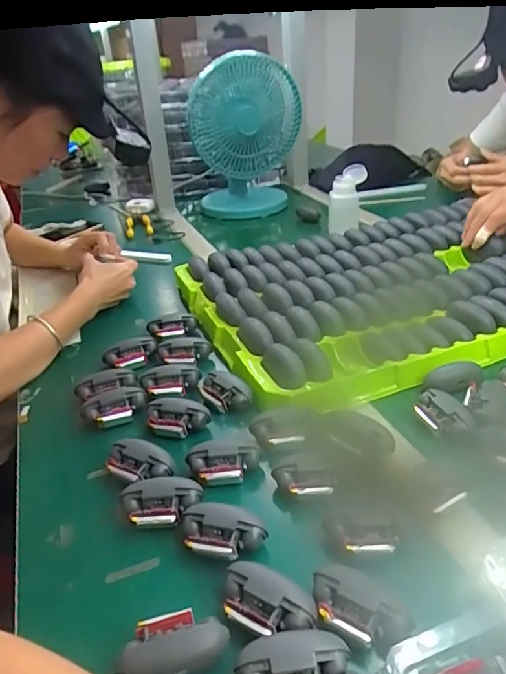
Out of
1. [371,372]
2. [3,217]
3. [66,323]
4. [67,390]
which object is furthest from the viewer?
[3,217]

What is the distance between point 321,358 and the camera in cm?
51.8

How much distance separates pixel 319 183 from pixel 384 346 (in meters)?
0.678

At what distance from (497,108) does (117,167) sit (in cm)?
79.6

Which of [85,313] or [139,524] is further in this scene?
[85,313]

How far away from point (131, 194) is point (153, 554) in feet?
2.928

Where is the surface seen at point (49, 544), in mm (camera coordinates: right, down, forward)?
(-158, 162, 400)

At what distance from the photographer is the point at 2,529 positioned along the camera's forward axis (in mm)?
708

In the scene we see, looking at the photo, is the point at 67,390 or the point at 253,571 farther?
the point at 67,390

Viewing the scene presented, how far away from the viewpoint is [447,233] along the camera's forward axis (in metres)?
0.805

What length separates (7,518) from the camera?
0.704 m

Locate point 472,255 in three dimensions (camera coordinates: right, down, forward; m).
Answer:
(0.323, -0.121, 0.757)

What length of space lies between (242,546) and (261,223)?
77.7cm

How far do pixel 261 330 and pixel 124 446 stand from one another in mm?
198

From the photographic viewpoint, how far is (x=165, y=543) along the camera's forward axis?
1.255ft

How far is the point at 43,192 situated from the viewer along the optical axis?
115.8 centimetres

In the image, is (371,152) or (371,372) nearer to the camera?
(371,372)

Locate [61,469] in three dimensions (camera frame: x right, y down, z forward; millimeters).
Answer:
(-174, 121, 467)

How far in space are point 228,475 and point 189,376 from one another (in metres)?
0.138

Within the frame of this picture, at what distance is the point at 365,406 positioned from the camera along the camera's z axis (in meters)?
0.505

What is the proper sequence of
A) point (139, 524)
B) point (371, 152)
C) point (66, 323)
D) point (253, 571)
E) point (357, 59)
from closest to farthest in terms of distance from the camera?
point (253, 571) → point (139, 524) → point (66, 323) → point (371, 152) → point (357, 59)

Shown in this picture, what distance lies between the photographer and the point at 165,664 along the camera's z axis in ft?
0.956

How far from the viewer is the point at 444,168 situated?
973 millimetres
